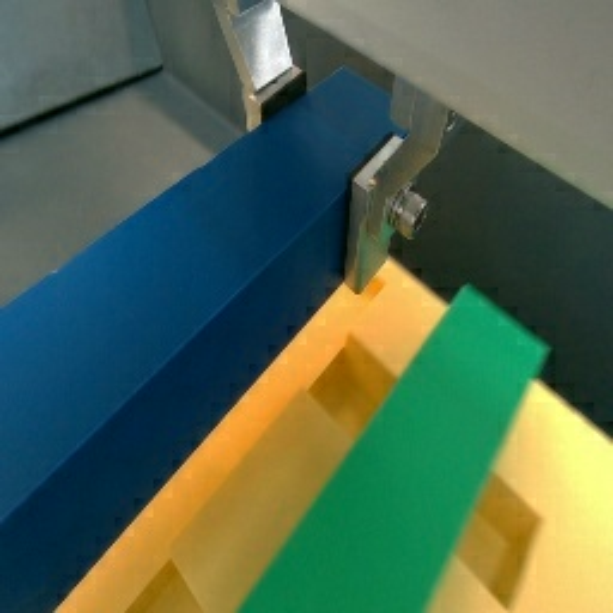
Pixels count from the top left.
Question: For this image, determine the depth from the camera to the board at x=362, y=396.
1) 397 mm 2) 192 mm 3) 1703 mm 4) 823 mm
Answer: 2

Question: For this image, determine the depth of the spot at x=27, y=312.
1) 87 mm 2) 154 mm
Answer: 1

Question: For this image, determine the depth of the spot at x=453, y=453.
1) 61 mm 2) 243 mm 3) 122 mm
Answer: 3

